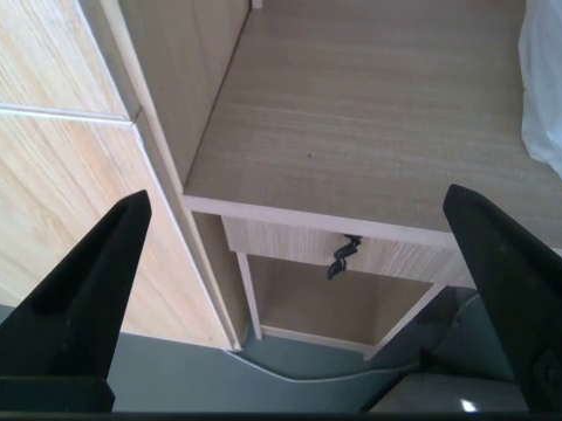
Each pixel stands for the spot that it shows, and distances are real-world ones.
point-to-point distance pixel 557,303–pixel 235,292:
0.69 metres
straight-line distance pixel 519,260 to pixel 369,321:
0.87 metres
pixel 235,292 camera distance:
0.74 metres
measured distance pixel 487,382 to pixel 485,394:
0.03 metres
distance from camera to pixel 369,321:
0.92 metres
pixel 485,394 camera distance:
0.94 metres
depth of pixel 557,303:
0.08 metres
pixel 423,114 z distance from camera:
0.44 metres
